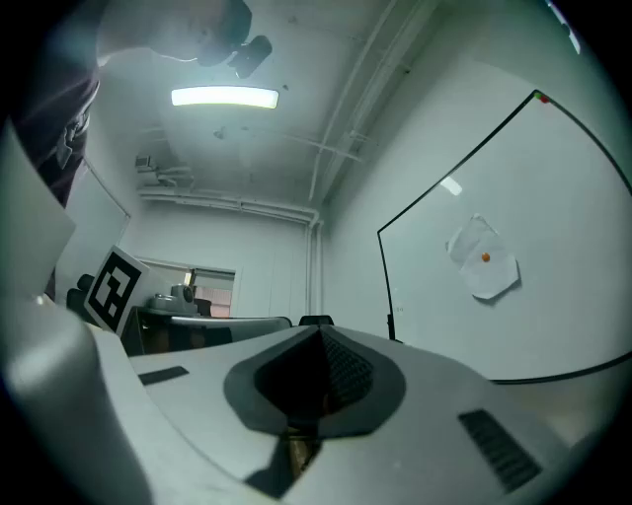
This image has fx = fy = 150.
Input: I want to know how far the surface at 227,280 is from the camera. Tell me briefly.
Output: The depth is 2.09 m.
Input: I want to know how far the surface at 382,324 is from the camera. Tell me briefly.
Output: The depth is 1.26 m.
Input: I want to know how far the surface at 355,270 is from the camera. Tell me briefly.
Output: The depth is 1.83 m.
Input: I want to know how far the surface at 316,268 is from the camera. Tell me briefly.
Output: The depth is 2.50 m.
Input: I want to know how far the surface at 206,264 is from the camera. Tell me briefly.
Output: The depth is 1.99 m.
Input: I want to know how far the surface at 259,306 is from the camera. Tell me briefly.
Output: The depth is 2.01 m.
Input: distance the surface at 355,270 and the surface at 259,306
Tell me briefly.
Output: ~1.45 m
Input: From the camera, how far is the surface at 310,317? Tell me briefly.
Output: 1.43 m from the camera.
